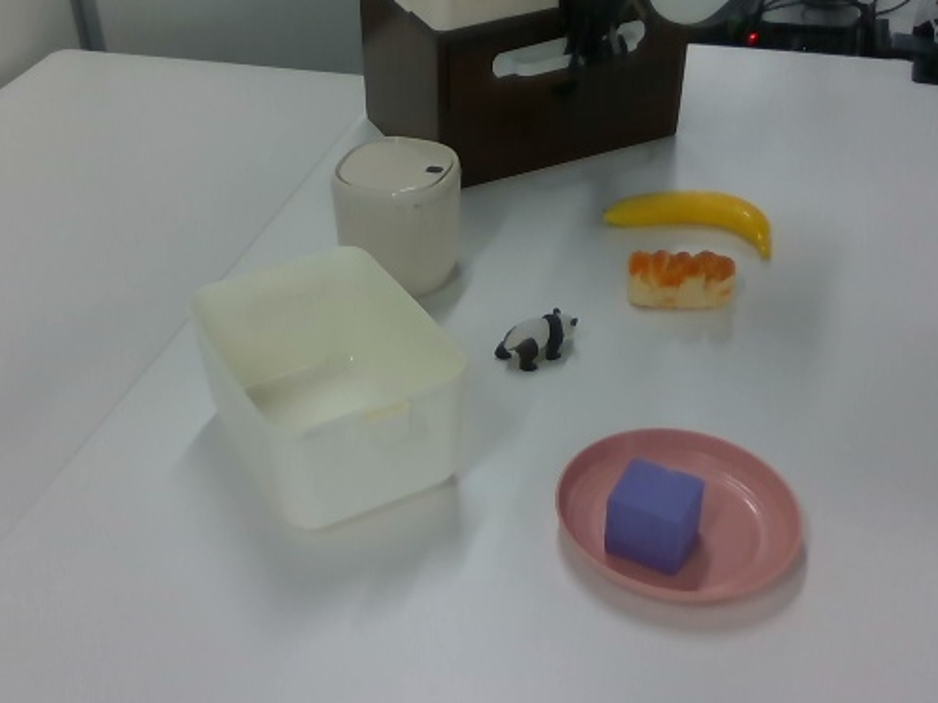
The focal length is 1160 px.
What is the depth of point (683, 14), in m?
1.090
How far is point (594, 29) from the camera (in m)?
1.312
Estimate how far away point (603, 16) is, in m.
1.282
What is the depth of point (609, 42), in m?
1.302
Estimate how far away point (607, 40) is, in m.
1.305
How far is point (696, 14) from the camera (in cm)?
108.5
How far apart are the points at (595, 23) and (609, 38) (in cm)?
2.3
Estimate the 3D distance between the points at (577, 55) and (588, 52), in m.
0.035
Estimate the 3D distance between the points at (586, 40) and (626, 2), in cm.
8.0
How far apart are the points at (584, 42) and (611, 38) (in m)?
0.051
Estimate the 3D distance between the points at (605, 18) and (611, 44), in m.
0.032
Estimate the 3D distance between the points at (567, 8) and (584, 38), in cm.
5.2
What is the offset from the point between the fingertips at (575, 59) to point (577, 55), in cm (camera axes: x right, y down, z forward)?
-0.3, 0.3, -2.9
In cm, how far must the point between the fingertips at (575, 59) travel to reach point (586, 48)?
5.1
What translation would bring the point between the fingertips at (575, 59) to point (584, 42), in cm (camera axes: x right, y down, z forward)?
-0.1, -0.5, -6.2
